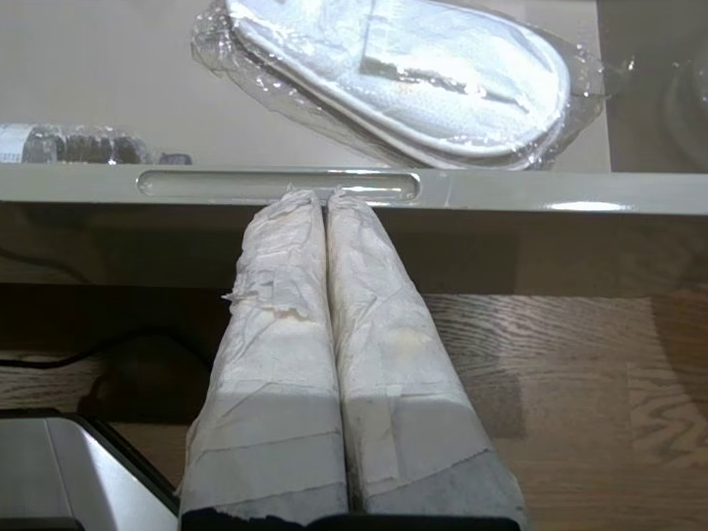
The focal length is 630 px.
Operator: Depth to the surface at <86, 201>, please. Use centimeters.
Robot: Roughly 25.0cm
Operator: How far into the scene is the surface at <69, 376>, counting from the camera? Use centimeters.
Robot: Roughly 80.8cm
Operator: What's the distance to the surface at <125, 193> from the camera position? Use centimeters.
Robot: Roughly 25.2cm
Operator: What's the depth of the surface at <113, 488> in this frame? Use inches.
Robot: Roughly 21.8in
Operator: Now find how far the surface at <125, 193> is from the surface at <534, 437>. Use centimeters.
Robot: Roughly 71.1cm
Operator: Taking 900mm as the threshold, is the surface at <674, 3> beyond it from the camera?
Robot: Nope
